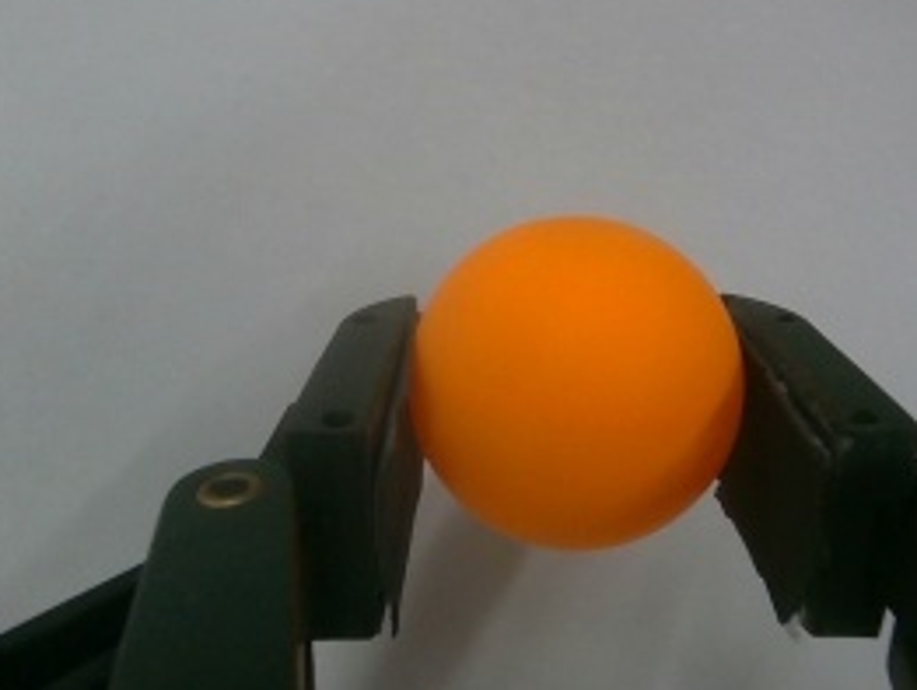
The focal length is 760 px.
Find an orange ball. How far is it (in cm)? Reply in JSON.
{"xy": [579, 383], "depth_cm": 6.8}
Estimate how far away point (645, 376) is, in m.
0.068
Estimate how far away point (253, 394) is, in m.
0.138
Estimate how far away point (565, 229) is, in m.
0.078
